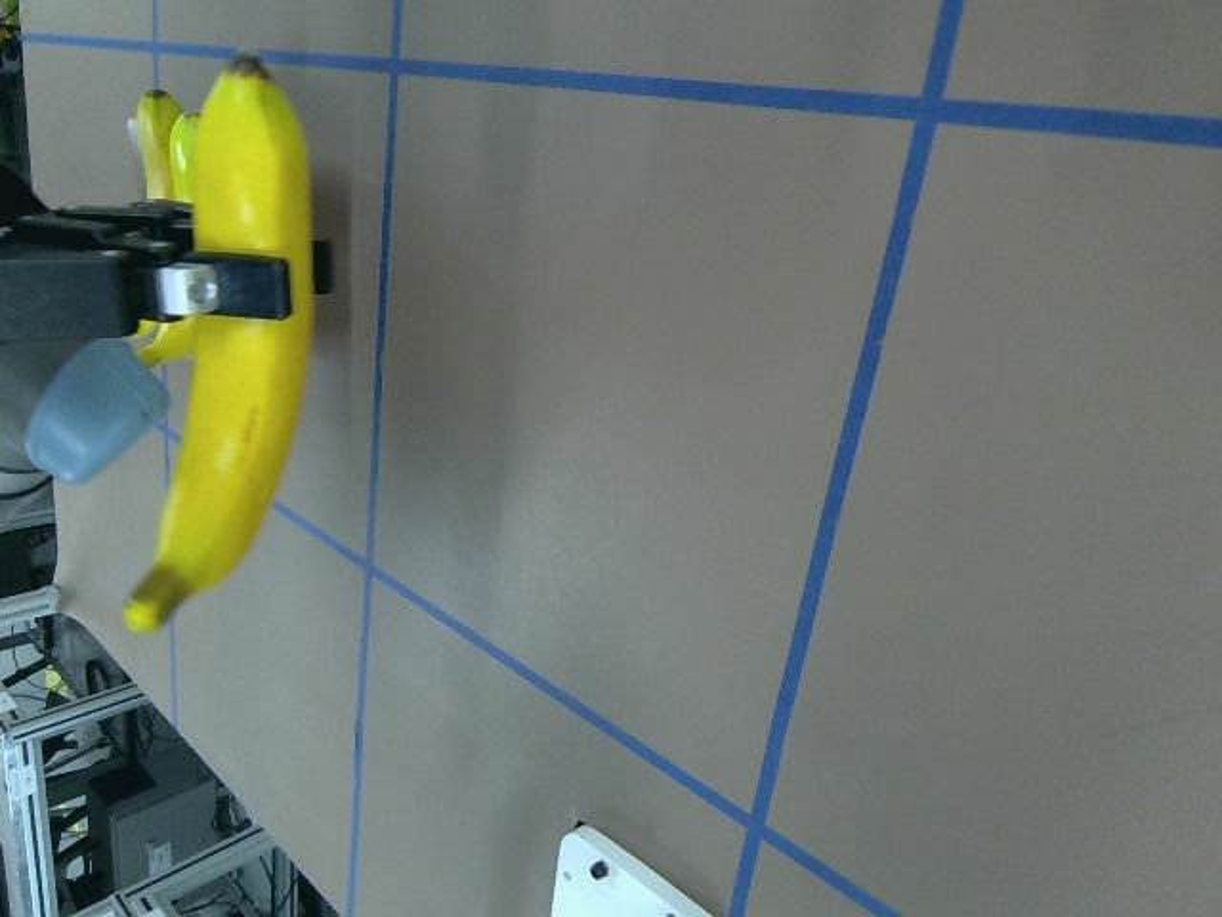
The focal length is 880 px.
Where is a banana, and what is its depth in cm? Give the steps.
Position in the image: (252, 163)
Edge pixels: (197, 343), (308, 360)
Span in pixels = √((308 − 197)² + (360 − 343)²) = 112 px
Physical span ≈ 4.2 cm
Distance from the camera = focal length × physical span / span in pixels = 880 × 4.2 / 112 = 33.0 cm
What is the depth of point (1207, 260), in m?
0.332
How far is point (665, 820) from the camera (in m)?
0.572
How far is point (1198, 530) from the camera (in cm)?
34.8
